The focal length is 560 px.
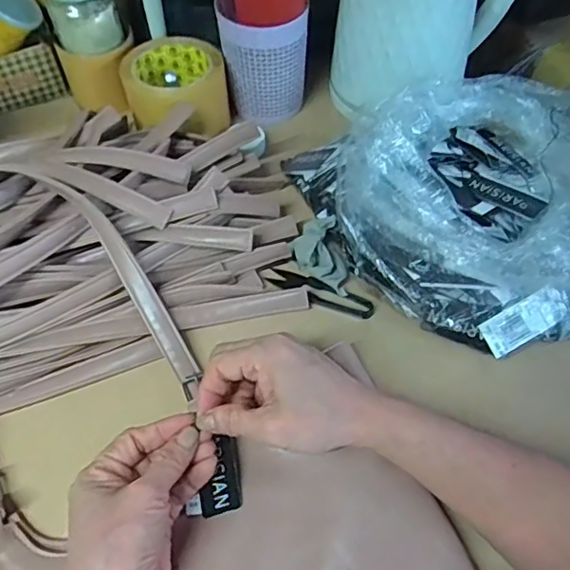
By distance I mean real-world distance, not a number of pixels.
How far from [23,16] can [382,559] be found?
60.8cm

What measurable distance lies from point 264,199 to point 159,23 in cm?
23.6

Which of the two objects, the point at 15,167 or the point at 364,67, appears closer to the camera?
the point at 15,167

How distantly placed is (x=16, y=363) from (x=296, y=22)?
40.7 cm

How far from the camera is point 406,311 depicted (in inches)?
18.36

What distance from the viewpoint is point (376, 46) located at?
0.553 metres

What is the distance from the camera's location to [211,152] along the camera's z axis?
1.778 ft

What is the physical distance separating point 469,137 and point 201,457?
0.392 meters

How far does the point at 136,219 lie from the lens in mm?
481

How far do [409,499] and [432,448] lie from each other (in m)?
0.046

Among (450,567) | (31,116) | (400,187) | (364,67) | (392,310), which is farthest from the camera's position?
(31,116)

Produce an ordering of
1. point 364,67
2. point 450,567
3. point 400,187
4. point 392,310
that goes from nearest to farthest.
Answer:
point 450,567
point 400,187
point 392,310
point 364,67

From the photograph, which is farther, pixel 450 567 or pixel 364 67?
pixel 364 67

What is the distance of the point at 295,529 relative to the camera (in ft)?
1.193

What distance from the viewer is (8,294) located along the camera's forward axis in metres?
0.461

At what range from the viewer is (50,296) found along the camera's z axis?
473 millimetres

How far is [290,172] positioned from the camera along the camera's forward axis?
0.576 metres

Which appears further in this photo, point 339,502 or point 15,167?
point 15,167

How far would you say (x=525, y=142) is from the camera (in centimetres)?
52.7

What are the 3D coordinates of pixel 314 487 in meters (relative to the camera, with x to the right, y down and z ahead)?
(0.020, 0.136, 0.371)

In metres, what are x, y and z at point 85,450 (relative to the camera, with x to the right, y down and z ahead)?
(-0.145, 0.122, 0.416)

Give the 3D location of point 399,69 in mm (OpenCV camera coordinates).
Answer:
(116, -216, 558)

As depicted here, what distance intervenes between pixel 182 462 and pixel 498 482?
19.9 centimetres
